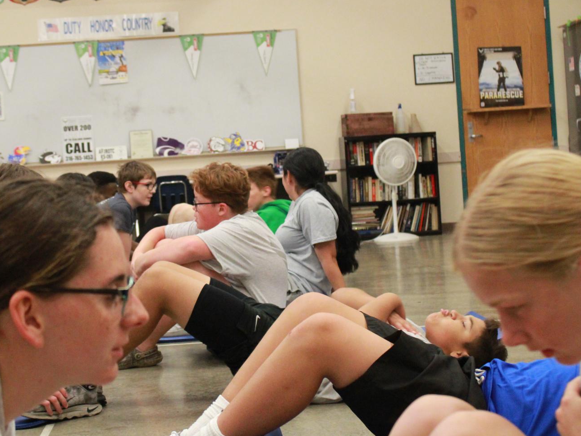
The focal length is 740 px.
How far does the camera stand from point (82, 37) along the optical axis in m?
8.47

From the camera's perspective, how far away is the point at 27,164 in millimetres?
8414

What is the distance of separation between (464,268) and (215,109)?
7.70m

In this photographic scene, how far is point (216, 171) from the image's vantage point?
321 cm

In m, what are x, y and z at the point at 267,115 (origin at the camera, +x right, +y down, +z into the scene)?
(-0.28, -1.23, 8.76)

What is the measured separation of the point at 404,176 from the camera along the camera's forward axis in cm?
811

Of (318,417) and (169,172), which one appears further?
(169,172)

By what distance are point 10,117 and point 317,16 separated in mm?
3867

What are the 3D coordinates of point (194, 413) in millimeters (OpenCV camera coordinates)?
(-376, 761, 2882)

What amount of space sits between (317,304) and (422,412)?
955mm

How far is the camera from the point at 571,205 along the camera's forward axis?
108 centimetres

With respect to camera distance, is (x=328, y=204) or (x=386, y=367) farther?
(x=328, y=204)

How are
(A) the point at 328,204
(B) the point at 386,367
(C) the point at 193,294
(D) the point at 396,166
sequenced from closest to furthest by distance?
(B) the point at 386,367 < (C) the point at 193,294 < (A) the point at 328,204 < (D) the point at 396,166

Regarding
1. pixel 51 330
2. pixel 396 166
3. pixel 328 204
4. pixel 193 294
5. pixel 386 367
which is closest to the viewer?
pixel 51 330

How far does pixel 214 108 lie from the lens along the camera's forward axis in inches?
341

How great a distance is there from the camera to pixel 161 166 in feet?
28.3

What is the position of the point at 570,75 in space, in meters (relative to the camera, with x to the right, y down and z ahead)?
(3.40, -1.73, 9.17)

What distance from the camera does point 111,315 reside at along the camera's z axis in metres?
1.00

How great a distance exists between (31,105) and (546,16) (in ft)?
20.8

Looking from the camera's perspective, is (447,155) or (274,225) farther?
(447,155)

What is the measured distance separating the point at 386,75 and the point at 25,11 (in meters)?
4.41

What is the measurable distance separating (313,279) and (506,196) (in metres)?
2.86

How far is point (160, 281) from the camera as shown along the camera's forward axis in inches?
105
